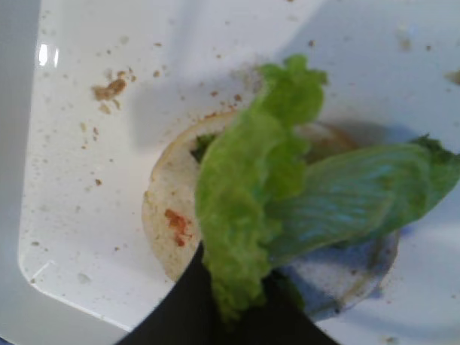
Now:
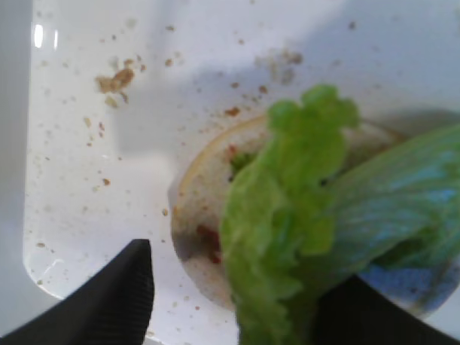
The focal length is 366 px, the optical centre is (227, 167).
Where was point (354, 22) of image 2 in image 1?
[313, 42]
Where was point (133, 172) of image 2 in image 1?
[123, 173]
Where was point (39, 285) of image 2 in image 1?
[32, 283]
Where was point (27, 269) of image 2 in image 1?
[21, 268]
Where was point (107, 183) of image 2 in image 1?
[99, 183]
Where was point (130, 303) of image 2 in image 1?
on the gripper
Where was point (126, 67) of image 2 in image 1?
[119, 78]
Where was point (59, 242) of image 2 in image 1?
[52, 241]
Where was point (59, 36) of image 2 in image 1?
[60, 51]
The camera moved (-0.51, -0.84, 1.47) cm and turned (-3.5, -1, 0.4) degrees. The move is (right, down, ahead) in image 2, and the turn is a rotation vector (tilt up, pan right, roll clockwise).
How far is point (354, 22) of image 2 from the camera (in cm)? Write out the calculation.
Same point in image 1: (313, 42)
Lens distortion: small
Corrected for the turn = (313, 42) rotated by (3.5, 1, -0.4) degrees = (321, 15)
Shift in x = 321 - 354 = -33 px
Pixels from centre = 321 - 227 = 94 px
Depth = (focal length * move right - pixels from centre * move ahead) / shift = (366 * (-0.51) - 94 * 1.47) / (-33) = (-186.66 - 138.18) / (-33) = -324.84 / (-33) = 9.8 cm
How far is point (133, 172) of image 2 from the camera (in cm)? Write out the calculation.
Same point in image 1: (123, 173)
Lens distortion: small
Corrected for the turn = (123, 173) rotated by (3.5, 1, -0.4) degrees = (130, 151)
Shift in y = 151 - 172 = -21 px
Pixels from centre = 151 - 167 = -16 px
Depth = (focal length * move down - pixels from centre * move ahead) / shift = (366 * (-0.84) - (-16) * 1.47) / (-21) = (-307.44 - (-23.52)) / (-21) = -283.92 / (-21) = 13.5 cm
